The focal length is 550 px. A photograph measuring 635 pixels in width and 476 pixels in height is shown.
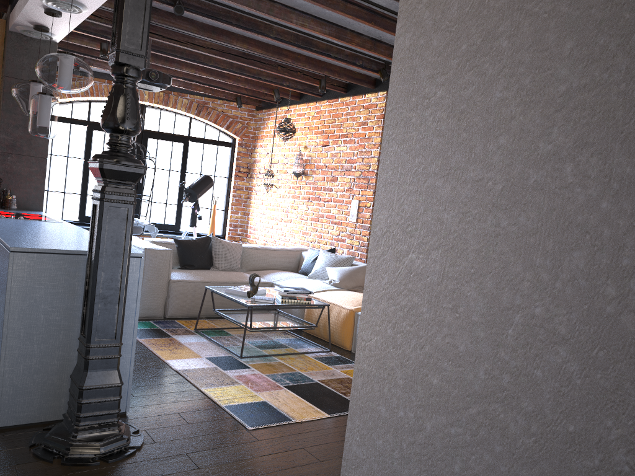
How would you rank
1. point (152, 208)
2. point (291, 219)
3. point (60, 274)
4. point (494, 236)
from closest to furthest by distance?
point (494, 236) → point (60, 274) → point (291, 219) → point (152, 208)

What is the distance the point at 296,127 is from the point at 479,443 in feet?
23.6

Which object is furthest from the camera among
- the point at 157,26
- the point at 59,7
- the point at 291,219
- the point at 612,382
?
the point at 291,219

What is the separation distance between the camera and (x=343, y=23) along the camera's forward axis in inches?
180

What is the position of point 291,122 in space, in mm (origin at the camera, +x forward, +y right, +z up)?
(7730, -370, 1676)

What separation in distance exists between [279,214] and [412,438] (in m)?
7.12

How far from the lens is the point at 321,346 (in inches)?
181

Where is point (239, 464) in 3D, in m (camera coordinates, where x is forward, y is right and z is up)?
(2.45, -0.35, -0.99)

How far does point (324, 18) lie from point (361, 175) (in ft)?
7.37

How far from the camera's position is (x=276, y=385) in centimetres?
354

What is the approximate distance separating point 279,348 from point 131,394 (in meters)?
1.56

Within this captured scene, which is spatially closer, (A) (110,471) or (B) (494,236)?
(B) (494,236)

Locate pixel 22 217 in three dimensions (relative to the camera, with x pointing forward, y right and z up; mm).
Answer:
(4021, -2156, 178)

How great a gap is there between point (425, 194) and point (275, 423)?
8.02 ft

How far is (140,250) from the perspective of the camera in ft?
16.4

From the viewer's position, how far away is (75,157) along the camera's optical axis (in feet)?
26.4

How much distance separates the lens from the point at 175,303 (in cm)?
510

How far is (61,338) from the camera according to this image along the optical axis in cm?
261

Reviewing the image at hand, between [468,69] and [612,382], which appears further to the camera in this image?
[468,69]

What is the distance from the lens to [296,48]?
5039 millimetres

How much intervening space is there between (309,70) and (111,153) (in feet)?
13.9

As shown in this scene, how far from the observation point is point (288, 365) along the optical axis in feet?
13.2

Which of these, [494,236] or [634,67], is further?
[494,236]
